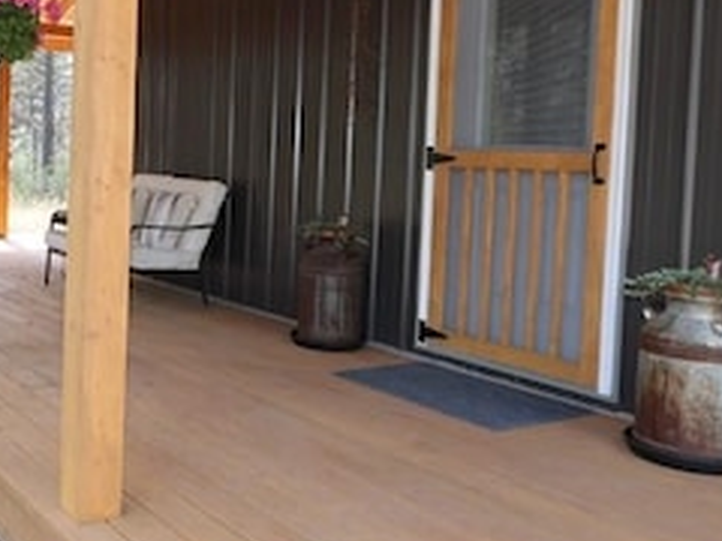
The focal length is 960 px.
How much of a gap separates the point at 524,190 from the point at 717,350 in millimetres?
1066

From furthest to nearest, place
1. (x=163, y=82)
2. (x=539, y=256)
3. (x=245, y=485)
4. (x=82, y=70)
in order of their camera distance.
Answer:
(x=163, y=82) → (x=539, y=256) → (x=245, y=485) → (x=82, y=70)

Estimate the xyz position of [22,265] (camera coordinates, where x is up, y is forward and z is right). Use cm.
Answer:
(1, 661, -243)

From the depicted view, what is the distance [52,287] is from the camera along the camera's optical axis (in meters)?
5.74

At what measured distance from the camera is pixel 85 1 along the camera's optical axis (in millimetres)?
2116

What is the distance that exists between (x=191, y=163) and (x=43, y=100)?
19.4 m

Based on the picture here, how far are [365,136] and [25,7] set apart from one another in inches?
66.1

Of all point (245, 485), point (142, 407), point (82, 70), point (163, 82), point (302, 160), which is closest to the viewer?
point (82, 70)

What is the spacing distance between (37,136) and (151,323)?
21098mm

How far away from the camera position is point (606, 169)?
3.60 metres

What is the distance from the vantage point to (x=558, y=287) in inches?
150

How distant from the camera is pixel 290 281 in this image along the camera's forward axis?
5.11m

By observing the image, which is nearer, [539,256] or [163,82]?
[539,256]

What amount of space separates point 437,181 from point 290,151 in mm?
1098

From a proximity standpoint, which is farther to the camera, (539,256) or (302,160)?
(302,160)

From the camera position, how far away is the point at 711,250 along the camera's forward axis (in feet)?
11.0

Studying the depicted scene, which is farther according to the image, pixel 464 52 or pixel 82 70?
pixel 464 52

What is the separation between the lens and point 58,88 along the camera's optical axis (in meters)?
24.7

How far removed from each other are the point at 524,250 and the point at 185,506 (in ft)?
6.32

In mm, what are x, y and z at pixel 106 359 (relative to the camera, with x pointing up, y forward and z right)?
(-214, 2240, -605)

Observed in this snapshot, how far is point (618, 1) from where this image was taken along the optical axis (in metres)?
3.51

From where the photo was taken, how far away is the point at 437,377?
405cm

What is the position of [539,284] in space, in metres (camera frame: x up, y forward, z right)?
(-0.04, 3.86, 0.63)
